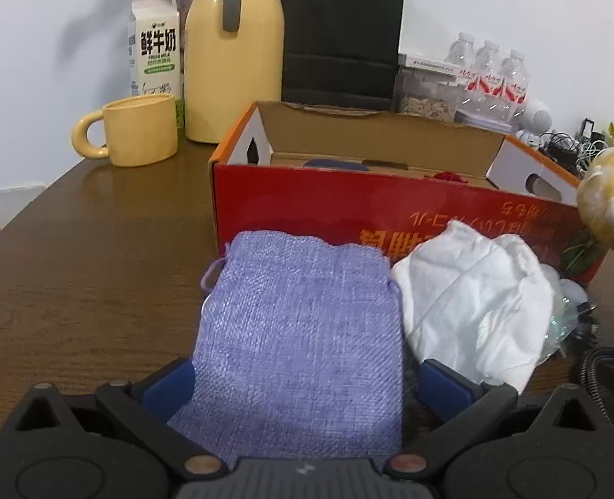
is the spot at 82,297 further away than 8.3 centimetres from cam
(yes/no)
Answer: Yes
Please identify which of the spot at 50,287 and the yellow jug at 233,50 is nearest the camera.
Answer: spot at 50,287
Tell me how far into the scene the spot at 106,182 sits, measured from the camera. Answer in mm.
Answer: 346
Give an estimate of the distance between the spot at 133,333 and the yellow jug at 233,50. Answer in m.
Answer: 0.367
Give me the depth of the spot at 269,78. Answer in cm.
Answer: 43.5
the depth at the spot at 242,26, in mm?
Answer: 370
